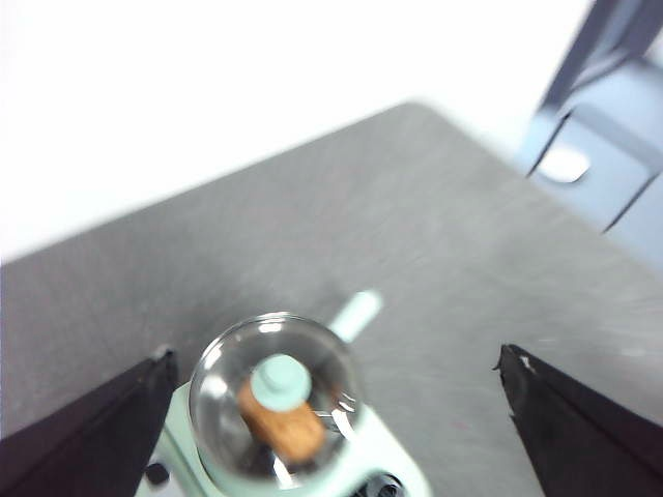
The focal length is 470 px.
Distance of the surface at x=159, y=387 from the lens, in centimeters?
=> I'd say 11.2 centimeters.
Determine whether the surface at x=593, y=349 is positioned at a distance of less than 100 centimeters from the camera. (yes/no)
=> Yes.
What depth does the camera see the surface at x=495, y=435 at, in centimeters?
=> 57.4 centimeters or so.
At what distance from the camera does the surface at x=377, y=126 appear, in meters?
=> It's about 0.920 meters away.
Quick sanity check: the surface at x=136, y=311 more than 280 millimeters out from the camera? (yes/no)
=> Yes.
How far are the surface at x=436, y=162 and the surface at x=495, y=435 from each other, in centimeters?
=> Roughly 49.5 centimeters.
